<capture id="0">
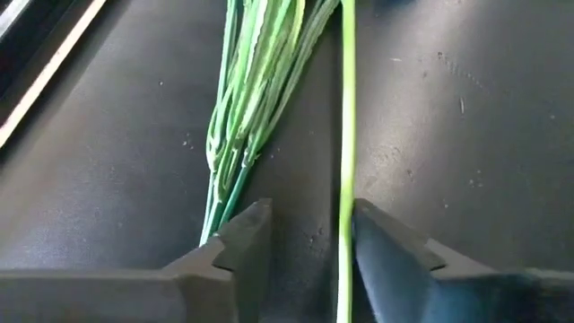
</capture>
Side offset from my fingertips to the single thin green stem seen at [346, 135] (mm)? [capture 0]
Right 11 millimeters
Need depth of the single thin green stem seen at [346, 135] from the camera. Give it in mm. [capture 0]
About 108 millimeters
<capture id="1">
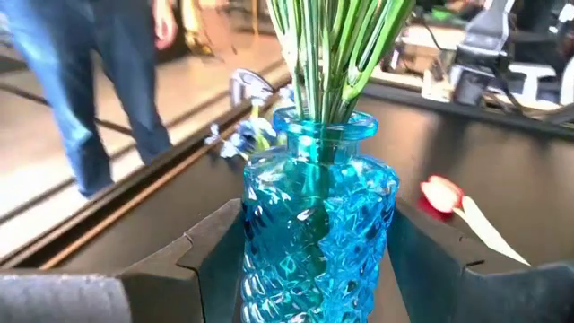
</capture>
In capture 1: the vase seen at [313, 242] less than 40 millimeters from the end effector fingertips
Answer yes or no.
Yes
